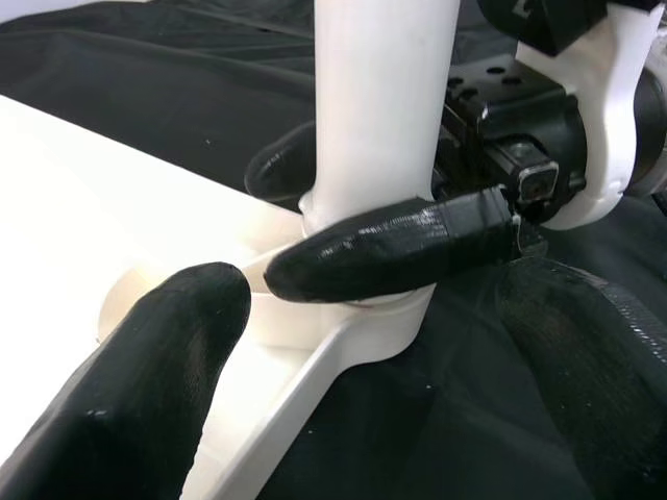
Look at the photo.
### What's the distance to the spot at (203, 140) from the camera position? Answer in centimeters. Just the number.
30.3

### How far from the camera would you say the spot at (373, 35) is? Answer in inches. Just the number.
4.0

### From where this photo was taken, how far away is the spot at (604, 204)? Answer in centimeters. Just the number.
13.8

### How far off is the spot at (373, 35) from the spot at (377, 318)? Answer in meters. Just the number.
0.097

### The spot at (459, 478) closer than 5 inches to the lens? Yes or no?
no

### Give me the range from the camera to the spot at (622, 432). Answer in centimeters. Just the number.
6.1

